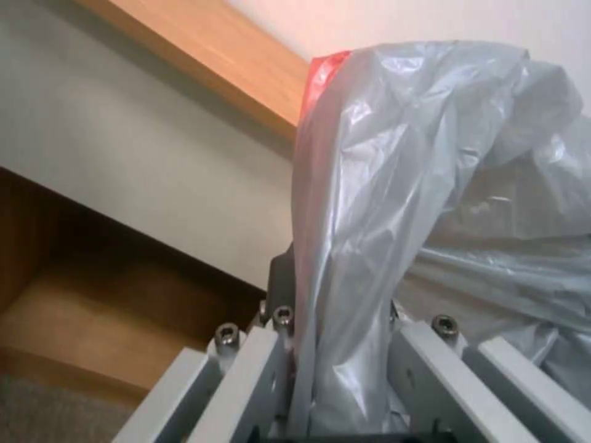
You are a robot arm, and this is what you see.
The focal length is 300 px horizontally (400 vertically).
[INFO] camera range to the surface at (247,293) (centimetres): 67
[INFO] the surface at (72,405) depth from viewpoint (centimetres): 44
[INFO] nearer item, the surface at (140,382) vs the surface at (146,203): surface at (146,203)
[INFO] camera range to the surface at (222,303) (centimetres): 63
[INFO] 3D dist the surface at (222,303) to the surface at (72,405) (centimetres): 27
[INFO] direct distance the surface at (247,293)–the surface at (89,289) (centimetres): 30
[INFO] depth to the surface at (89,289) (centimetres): 49
